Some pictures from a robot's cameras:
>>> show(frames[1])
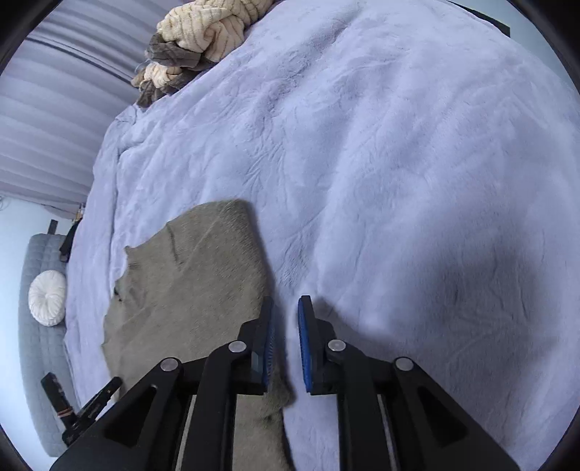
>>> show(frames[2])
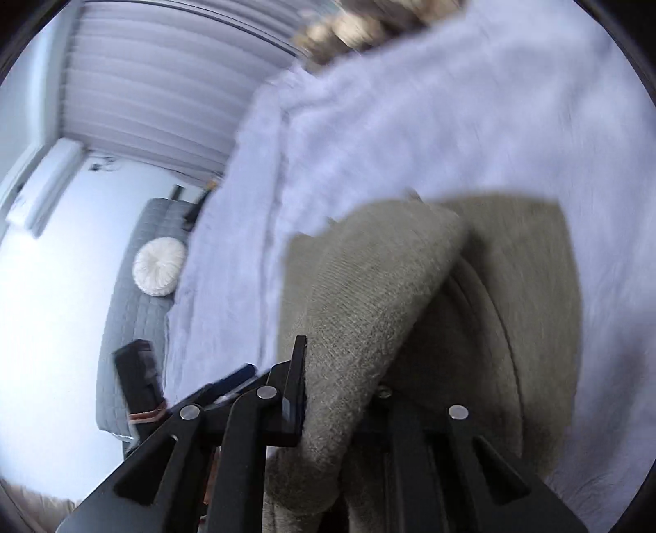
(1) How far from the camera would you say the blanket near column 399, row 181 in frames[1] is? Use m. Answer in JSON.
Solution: {"estimate_m": 0.10}
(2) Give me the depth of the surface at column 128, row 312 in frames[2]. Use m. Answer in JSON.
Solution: {"estimate_m": 1.13}
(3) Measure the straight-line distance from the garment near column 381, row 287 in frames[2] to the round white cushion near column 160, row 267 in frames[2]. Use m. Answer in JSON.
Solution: {"estimate_m": 1.48}
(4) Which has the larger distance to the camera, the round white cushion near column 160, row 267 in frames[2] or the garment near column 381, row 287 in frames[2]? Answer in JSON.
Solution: {"estimate": "round white cushion"}
